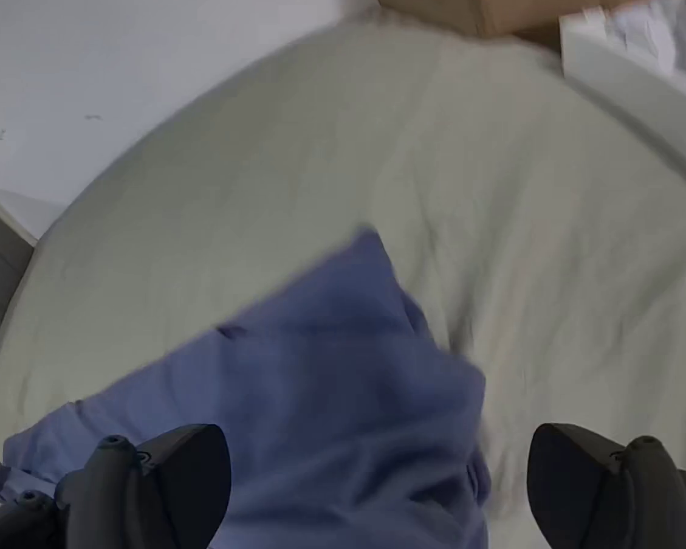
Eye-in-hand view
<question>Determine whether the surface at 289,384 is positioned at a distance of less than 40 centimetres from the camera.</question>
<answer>yes</answer>
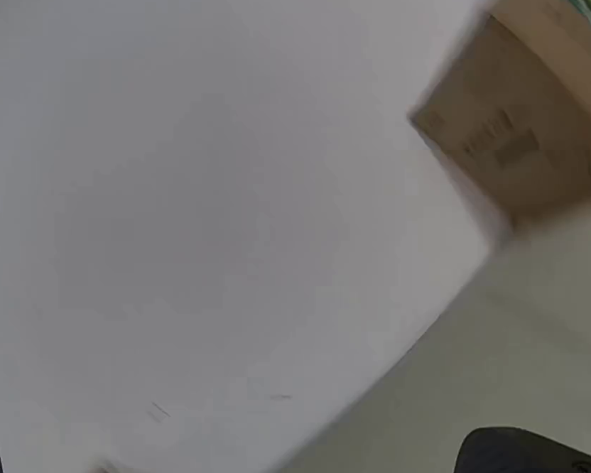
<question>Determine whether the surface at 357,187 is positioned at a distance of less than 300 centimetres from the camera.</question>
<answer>yes</answer>
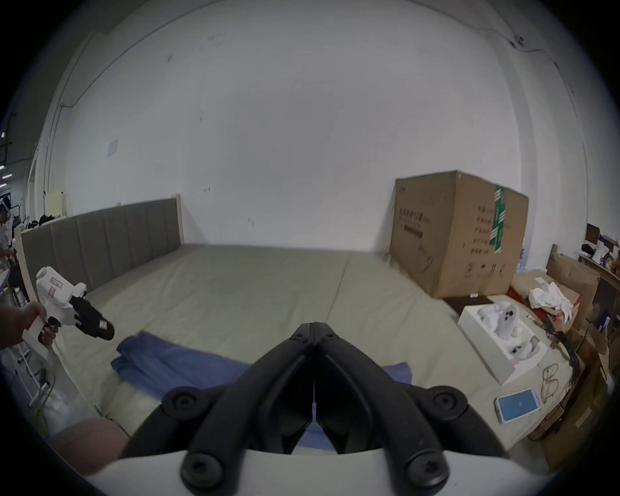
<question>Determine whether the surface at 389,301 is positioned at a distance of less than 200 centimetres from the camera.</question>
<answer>yes</answer>
